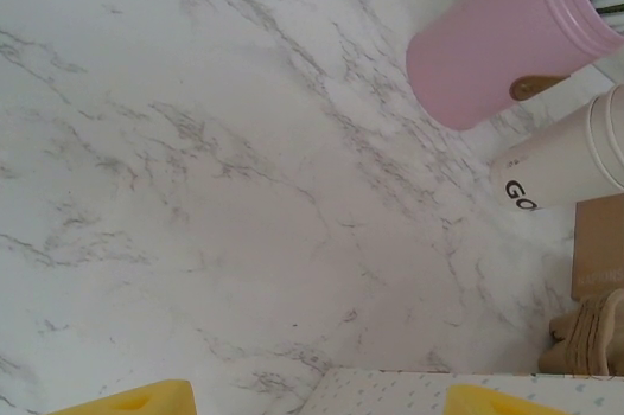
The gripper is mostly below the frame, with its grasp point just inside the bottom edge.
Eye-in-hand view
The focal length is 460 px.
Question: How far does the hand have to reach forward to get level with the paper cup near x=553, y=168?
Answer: 32.3 centimetres

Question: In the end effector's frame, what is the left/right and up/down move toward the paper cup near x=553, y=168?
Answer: right 19.9 centimetres; down 5.0 centimetres

